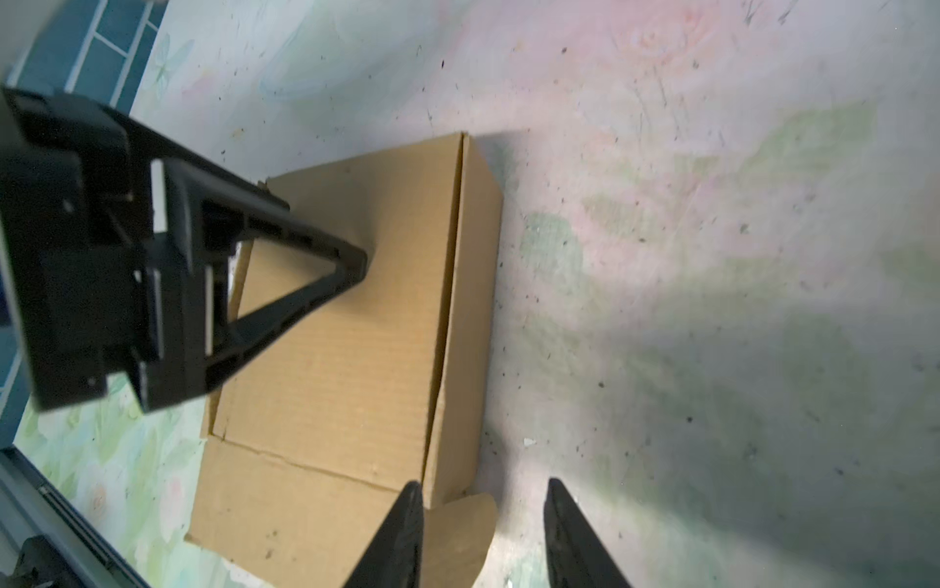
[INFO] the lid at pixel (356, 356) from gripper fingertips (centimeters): 8.7
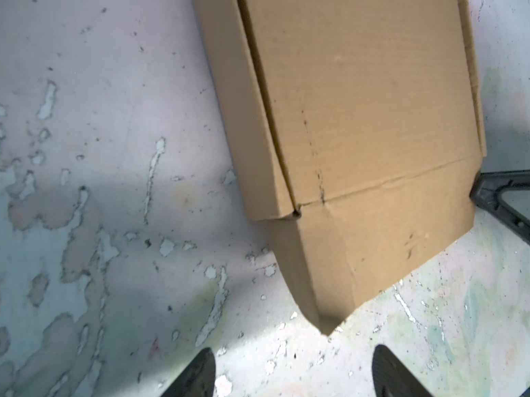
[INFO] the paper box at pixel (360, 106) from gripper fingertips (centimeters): 10.6
